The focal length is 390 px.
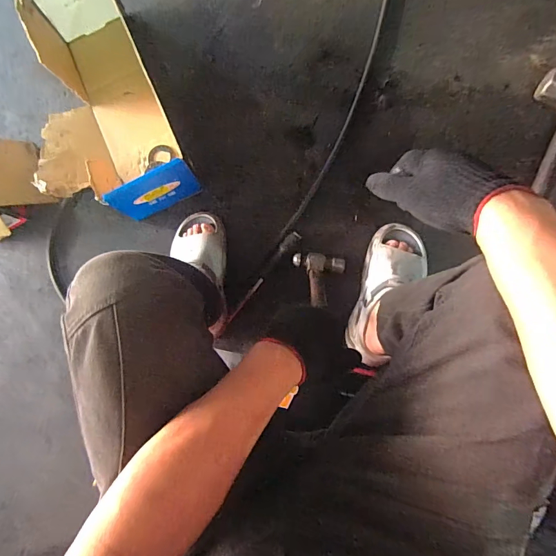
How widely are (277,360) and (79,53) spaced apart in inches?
39.77

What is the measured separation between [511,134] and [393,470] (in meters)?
0.84

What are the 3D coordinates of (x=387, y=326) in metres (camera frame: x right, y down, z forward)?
(0.170, 0.077, 0.652)

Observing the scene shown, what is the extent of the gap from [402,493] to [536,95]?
0.94 m

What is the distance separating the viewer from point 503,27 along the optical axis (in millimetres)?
975

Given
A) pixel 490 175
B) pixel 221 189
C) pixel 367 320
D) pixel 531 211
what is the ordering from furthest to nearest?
1. pixel 221 189
2. pixel 367 320
3. pixel 490 175
4. pixel 531 211

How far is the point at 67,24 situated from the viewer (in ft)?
3.00

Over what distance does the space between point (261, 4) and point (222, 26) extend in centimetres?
11.8

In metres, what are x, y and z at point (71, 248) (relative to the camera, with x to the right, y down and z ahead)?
(-0.521, -0.076, 0.943)

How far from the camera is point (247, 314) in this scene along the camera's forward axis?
0.88m

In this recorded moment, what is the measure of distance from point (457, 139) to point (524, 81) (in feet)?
0.67

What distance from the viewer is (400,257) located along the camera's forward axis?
2.716 ft

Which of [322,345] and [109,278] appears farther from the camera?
[322,345]

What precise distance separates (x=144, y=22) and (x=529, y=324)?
1077 mm

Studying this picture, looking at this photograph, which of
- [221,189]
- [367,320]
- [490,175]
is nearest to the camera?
[490,175]

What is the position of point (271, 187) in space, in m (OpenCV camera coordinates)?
(-0.021, -0.212, 0.911)

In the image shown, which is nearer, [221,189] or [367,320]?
[367,320]

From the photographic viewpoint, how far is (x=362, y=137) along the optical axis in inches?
36.83

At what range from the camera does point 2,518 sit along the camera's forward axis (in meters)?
0.92

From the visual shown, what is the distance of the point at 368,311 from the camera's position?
0.82 metres

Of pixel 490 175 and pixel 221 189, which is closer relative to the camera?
pixel 490 175

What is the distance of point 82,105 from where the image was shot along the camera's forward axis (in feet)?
3.16

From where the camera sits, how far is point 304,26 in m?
0.99
